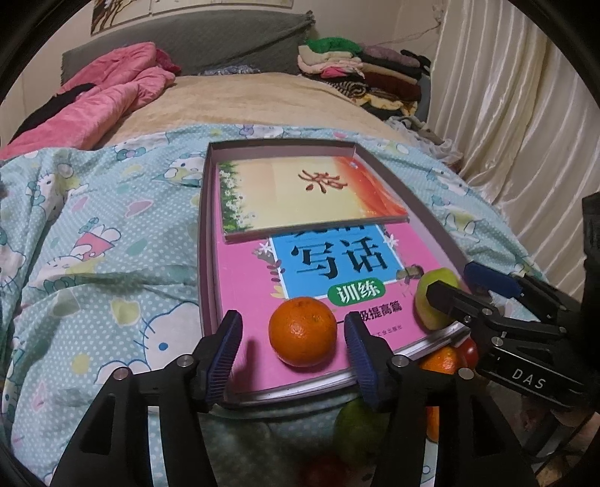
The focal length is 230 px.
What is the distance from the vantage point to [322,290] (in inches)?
6.92

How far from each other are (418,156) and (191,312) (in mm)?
507

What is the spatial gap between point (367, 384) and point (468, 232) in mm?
289

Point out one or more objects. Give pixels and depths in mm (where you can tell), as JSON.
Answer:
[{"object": "bed quilt", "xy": [94, 262]}, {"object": "pink book", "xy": [259, 300], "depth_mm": 163}, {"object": "shallow box", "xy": [204, 240], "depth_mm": 168}, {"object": "orange", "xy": [303, 330], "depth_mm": 117}, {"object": "green apple", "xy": [435, 318], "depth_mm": 141}]

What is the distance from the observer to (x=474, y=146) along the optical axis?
1.000m

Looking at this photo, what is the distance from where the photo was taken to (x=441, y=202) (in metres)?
0.281

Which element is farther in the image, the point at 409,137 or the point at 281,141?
the point at 409,137

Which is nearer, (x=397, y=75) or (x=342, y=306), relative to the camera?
(x=342, y=306)

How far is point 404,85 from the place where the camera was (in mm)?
1199

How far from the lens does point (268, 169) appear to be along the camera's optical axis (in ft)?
0.878

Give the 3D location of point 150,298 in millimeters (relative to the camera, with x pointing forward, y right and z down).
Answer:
(148, -110, 32)

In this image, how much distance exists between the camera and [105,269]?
0.450 feet

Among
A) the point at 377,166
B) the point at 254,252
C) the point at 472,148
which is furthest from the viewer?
the point at 472,148

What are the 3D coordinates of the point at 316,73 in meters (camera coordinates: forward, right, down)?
(1.222, 0.144, -1.264)

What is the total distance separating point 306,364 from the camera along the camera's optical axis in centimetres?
11.9

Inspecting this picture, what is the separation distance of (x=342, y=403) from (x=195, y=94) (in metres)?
0.962

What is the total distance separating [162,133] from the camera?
301 mm

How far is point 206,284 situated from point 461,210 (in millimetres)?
330
